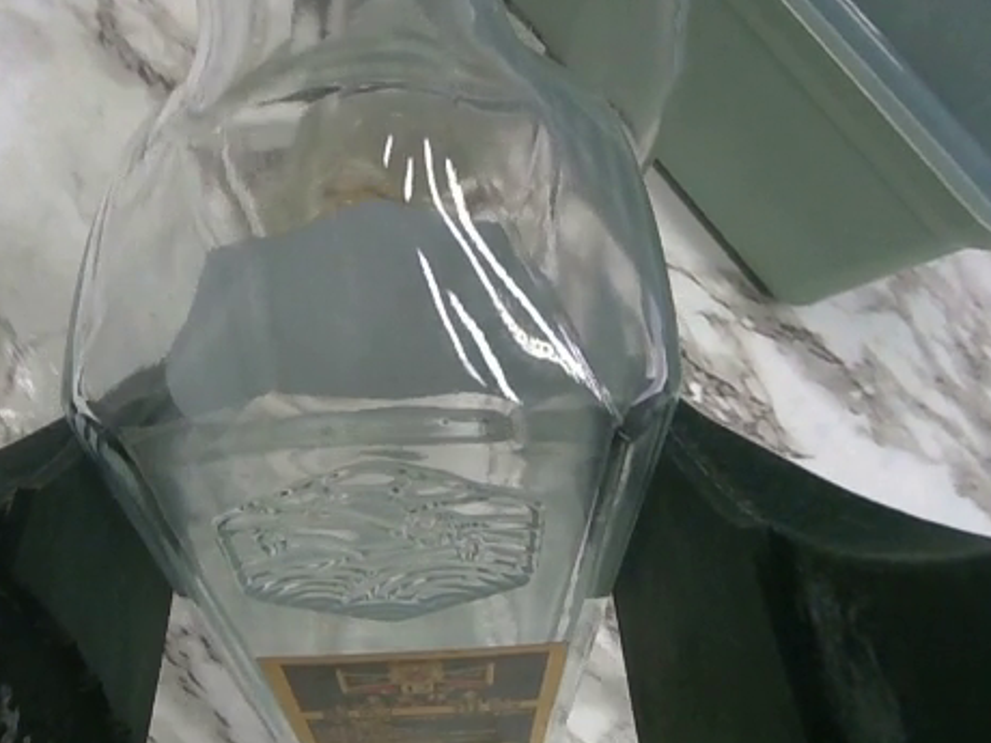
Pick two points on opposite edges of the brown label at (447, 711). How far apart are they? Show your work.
Real size ≈ 4.2 cm
Edge pixels: (290, 719), (553, 706)
Size in pixels = √((553 − 290)² + (719 − 706)²) = 263 px
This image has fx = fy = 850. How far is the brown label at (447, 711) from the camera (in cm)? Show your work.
Distance = focal length × real size ÷ size in pixels = 850 × 4.2 ÷ 263 = 13.6 cm
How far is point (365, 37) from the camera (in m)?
0.085
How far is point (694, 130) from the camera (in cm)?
35.3
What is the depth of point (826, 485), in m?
0.087
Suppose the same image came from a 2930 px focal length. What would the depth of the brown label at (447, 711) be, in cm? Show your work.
Distance = focal length × real size ÷ size in pixels = 2930 × 4.2 ÷ 263 = 46.8 cm
